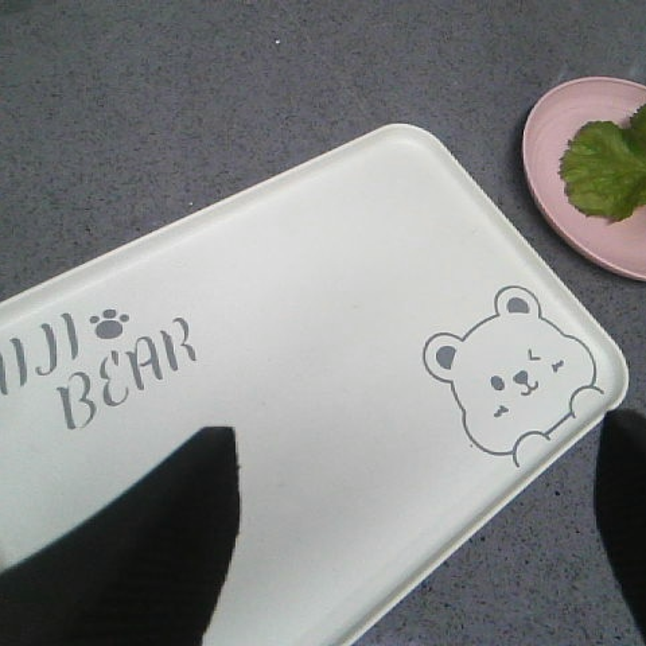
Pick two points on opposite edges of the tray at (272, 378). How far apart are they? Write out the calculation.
Real size: about 27.0 cm
Opposite edges: (197, 214), (380, 614)
Size in pixels = sqrt((380 - 197)^2 + (614 - 214)^2) = 440 px
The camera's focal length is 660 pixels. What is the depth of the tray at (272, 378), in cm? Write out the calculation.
Distance = focal length * real size / size in pixels = 660 * 27.0 / 440 = 40.5 cm
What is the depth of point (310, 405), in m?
0.41
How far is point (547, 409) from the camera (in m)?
0.45
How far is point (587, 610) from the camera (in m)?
0.40
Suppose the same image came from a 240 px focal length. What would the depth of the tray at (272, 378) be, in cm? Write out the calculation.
Distance = focal length * real size / size in pixels = 240 * 27.0 / 440 = 14.7 cm
